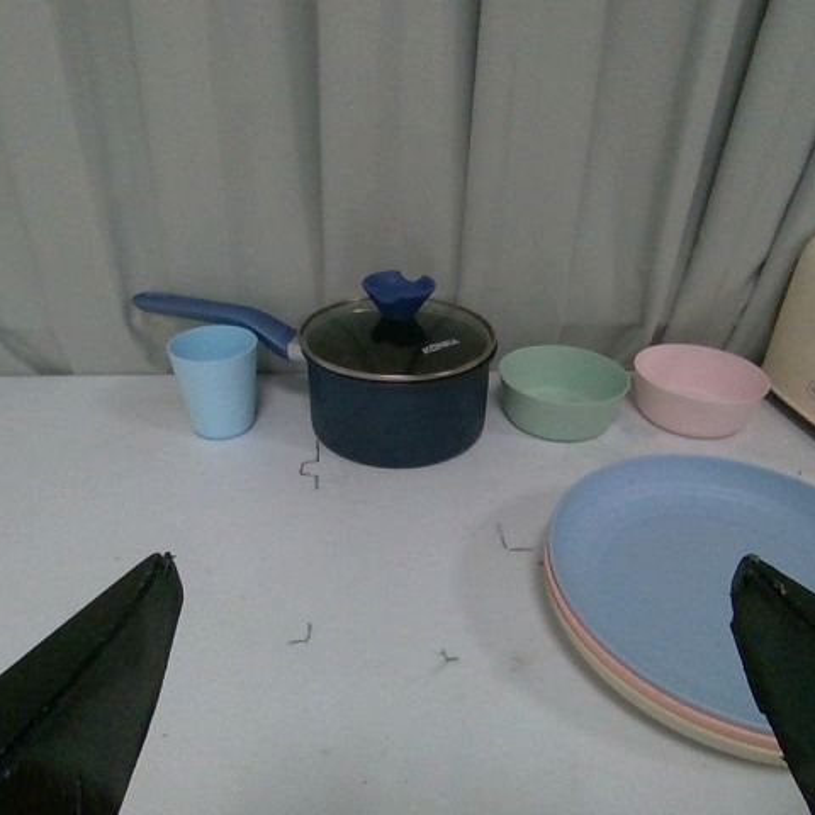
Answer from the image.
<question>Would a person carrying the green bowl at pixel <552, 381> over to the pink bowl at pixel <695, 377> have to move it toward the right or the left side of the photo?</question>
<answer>right</answer>
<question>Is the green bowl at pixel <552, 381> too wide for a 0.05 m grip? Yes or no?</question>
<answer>yes</answer>
